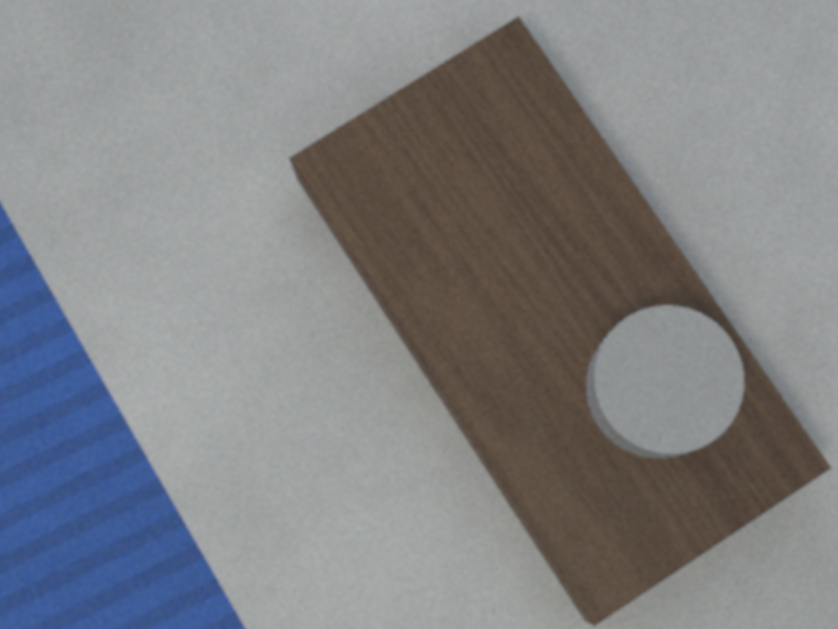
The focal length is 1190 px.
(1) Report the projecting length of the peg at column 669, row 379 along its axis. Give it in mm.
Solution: 14
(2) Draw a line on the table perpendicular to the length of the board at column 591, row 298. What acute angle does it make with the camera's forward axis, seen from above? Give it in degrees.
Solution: 57
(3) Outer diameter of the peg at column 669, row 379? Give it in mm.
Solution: 32
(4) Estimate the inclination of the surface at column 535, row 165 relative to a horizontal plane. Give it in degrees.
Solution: 0
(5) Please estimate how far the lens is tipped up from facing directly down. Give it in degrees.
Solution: 11
